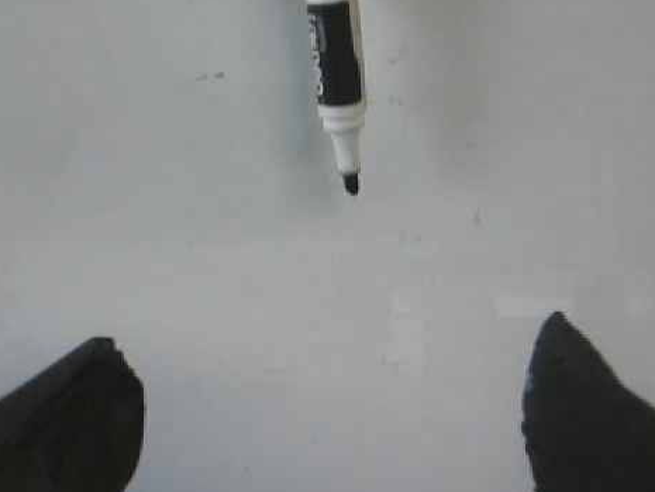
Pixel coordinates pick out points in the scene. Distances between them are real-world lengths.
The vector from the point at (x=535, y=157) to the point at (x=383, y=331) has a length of 0.091 m.
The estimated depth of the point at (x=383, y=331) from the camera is 0.281 m.
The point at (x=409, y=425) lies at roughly 0.304 m from the camera.
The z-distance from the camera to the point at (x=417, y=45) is 0.227 m.
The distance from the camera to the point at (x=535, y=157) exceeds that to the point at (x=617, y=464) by 0.161 m.
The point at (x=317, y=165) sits 0.247 m from the camera.
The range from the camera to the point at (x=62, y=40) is 0.225 m.
